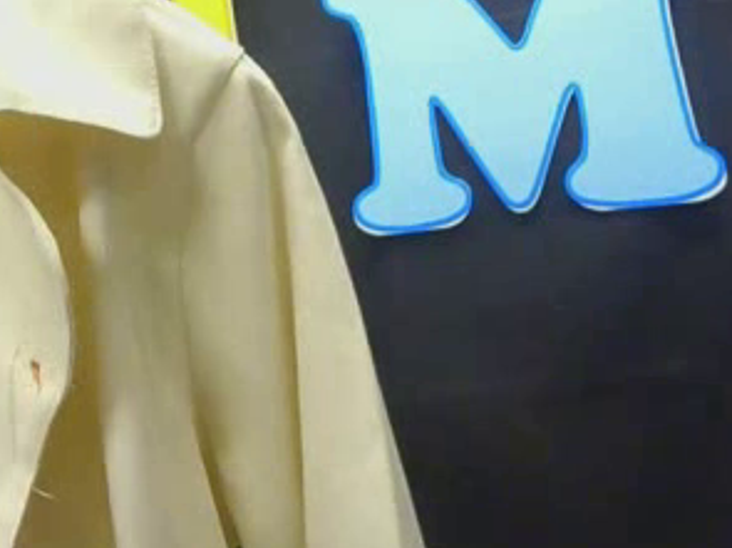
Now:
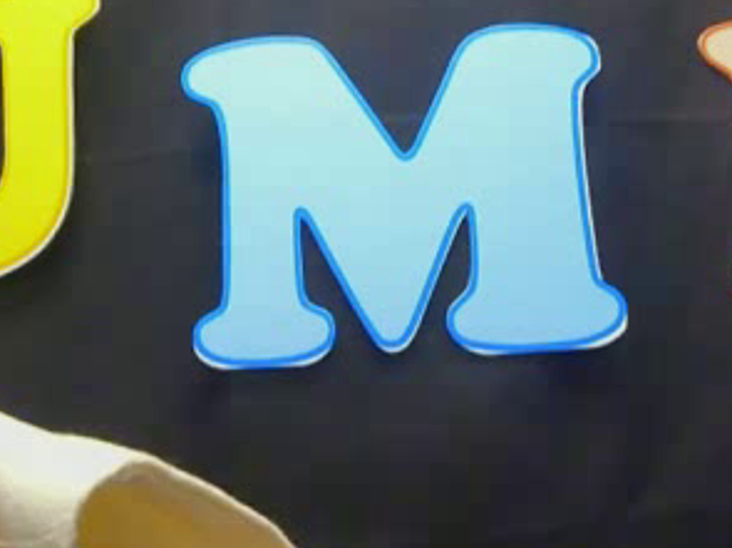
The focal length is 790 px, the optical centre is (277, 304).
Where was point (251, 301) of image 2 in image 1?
[399, 176]
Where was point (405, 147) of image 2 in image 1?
[516, 40]
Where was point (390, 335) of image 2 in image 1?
[518, 199]
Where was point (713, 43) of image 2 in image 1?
out of view
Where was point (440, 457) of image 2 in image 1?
[573, 305]
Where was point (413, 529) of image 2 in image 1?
[554, 370]
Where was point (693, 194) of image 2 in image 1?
out of view
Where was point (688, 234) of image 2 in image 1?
out of view
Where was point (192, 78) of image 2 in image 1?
out of view
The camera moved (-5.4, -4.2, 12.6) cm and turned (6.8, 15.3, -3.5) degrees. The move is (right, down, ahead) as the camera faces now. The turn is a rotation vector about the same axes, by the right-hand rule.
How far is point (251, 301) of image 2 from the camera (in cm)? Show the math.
Same point in image 1: (399, 176)
Lens distortion: too large to triangulate
Estimated depth ~ 63.6 cm
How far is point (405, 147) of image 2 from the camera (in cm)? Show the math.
Same point in image 1: (516, 40)
Lens distortion: too large to triangulate
Estimated depth ~ 62.5 cm
